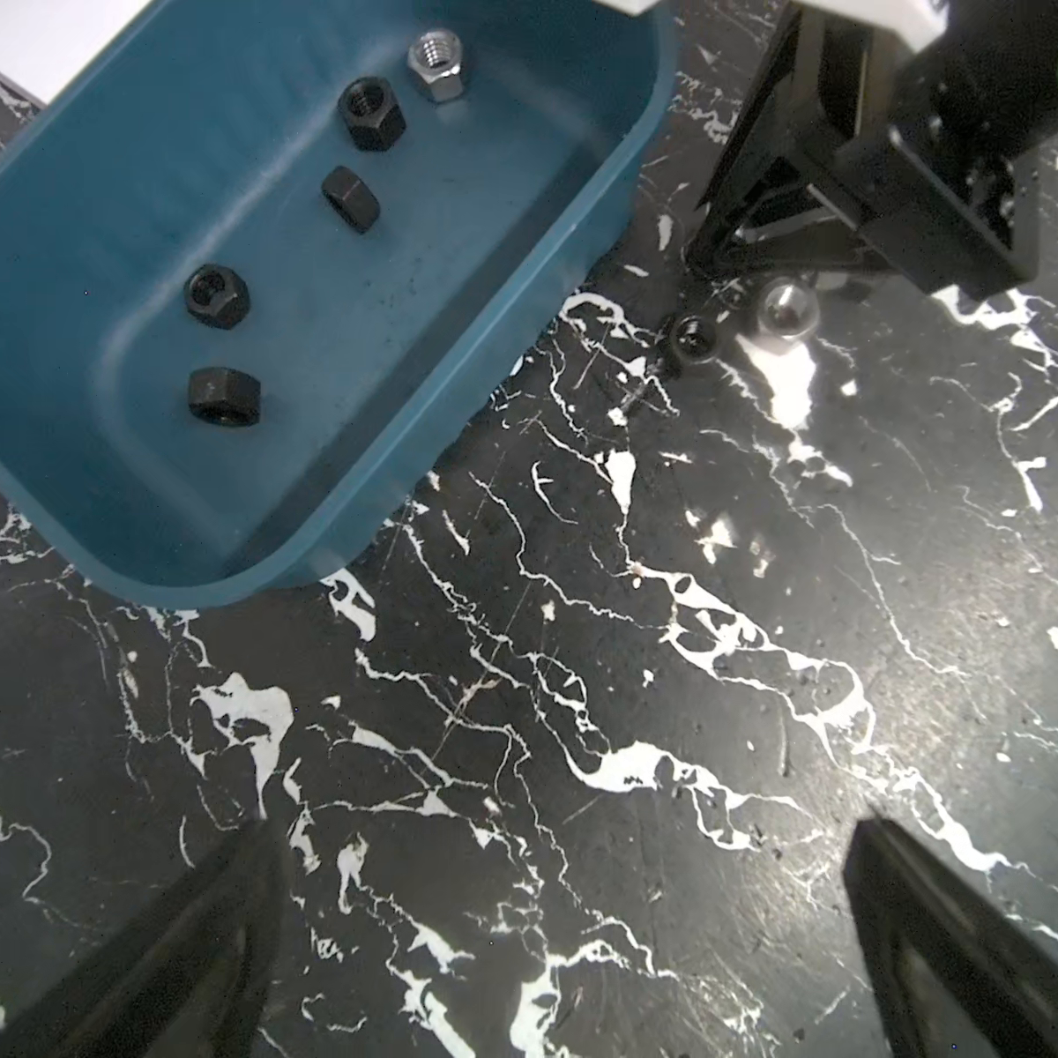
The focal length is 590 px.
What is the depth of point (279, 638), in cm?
22.4
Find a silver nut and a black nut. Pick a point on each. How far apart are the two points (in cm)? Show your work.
Silver nut: pixel (435, 53), depth ≈ 25.5 cm
Black nut: pixel (218, 299), depth ≈ 23.7 cm
Gap across the image ≈ 13.4 cm
Depth gap = 25.5 - 23.7 = 1.8 cm
Straight-line distance = √(gap across the image² + depth gap²) = √(13.4² + 1.8²) = 13.5 cm
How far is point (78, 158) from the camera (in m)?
0.204
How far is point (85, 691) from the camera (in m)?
0.224
